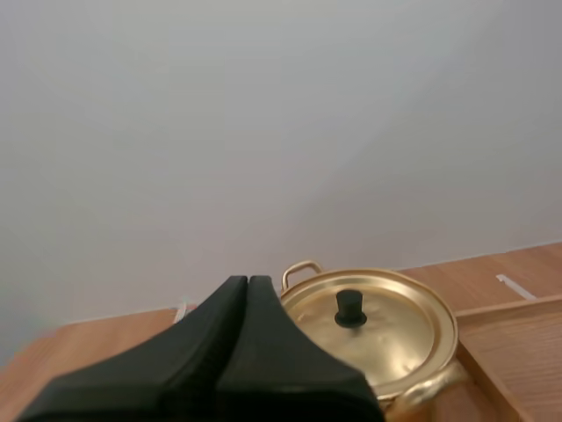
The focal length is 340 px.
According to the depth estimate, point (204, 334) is 3.0 inches from the camera.
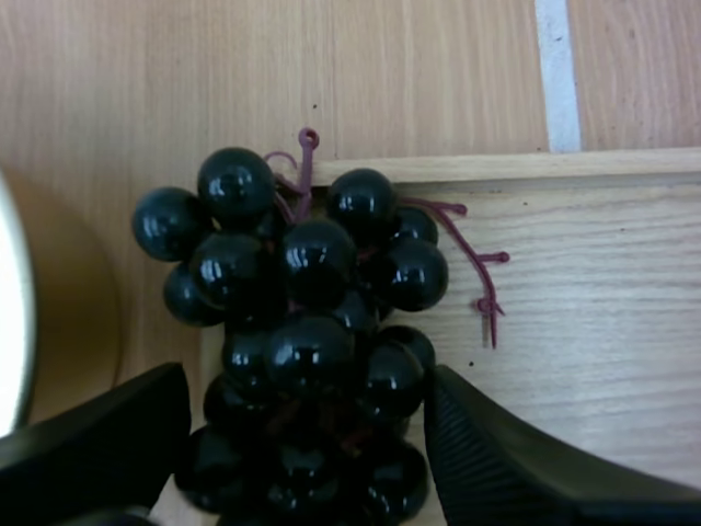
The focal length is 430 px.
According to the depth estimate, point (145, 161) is 6.6 inches from the camera.
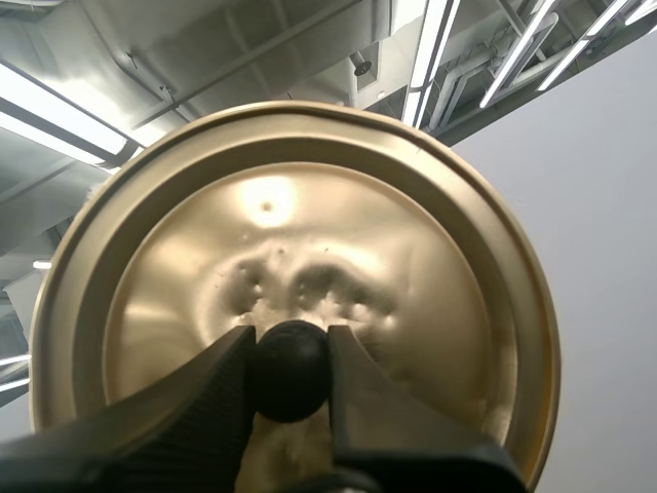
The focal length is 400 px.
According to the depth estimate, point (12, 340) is 129.3 inches from the camera.
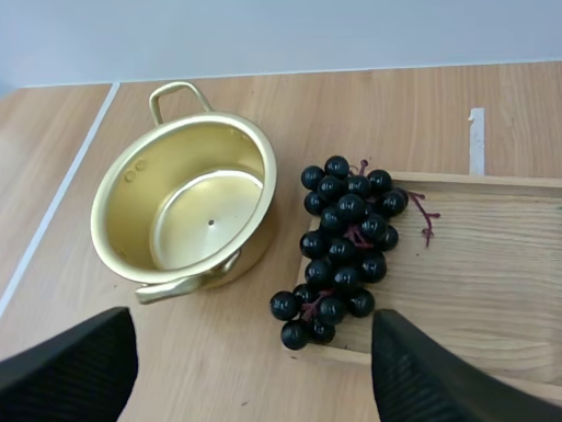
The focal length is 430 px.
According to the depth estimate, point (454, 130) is 15.3 inches from the camera.
